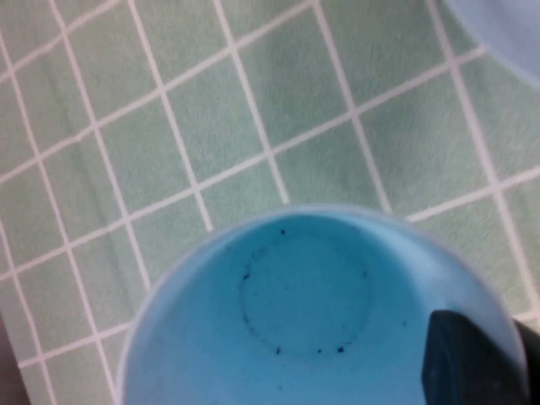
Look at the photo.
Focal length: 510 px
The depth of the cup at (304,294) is 19.8 centimeters.
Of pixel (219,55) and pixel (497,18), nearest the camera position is pixel (497,18).
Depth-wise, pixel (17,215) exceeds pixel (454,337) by 19.0 centimeters.
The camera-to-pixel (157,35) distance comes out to 25.1 centimeters.
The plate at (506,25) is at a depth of 19.1 centimeters.
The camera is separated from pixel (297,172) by 23.0 centimeters.
